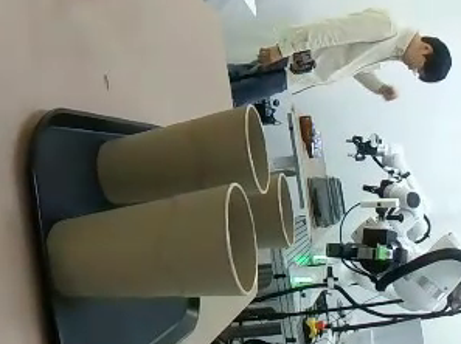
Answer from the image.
(1) How about the cup @ (187, 245), does it exceed 50 millimetres across? True or false?
Solution: true
(2) How far away does the cup @ (187, 245) sit from the point where this was shot (mm)? Use a full sentence.
Solution: From the viewpoint of this photo, the cup @ (187, 245) is 385 millimetres away.
(3) The cup @ (187, 245): how long (mm)? Use a full sentence.
Solution: Measured end to end, the cup @ (187, 245) is approximately 168 millimetres.
